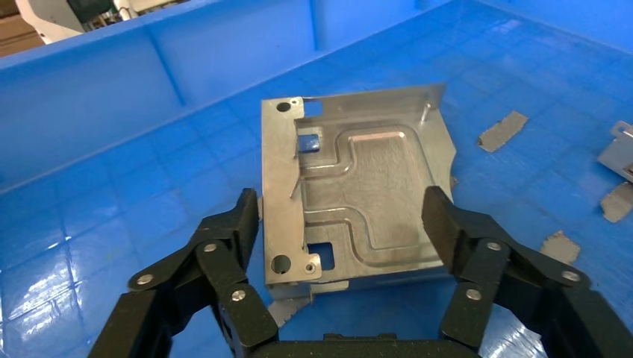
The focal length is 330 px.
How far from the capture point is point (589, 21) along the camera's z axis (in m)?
0.262

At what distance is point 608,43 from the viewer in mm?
259
